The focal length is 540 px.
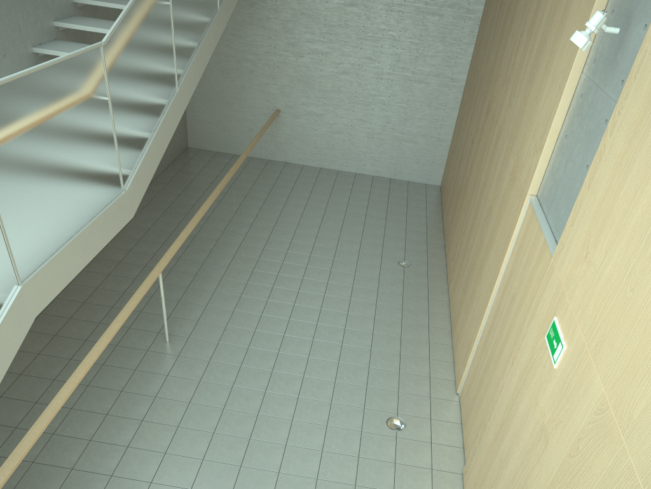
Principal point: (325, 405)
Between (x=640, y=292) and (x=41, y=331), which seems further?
(x=41, y=331)

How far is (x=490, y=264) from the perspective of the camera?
4950 millimetres

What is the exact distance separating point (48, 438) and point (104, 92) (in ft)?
8.82

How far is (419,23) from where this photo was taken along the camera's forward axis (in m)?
8.30

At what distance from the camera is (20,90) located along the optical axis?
2.95m

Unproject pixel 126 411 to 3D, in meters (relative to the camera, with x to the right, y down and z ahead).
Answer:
(-1.78, 0.05, 4.84)

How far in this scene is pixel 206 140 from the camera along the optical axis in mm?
9862

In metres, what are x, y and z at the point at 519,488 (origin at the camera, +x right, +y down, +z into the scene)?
(1.17, 0.49, 3.26)

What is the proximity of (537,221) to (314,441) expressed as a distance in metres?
2.49

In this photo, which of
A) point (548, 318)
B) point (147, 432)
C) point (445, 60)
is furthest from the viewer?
point (445, 60)

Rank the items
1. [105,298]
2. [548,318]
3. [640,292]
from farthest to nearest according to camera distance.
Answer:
[105,298] > [548,318] > [640,292]

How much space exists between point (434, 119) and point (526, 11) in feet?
13.5

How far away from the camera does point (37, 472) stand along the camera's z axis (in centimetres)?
425

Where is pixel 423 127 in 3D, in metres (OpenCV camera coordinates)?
(1.67, -4.77, 9.26)

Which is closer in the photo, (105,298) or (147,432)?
(147,432)

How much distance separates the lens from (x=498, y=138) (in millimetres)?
5525

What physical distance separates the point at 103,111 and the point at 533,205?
3183 mm

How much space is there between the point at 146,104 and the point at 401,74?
582 centimetres

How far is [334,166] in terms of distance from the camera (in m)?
9.87

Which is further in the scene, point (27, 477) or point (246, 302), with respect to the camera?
point (246, 302)

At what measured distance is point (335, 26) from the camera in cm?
846

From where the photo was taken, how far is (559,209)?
3.58 meters

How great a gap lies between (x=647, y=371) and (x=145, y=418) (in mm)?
3942
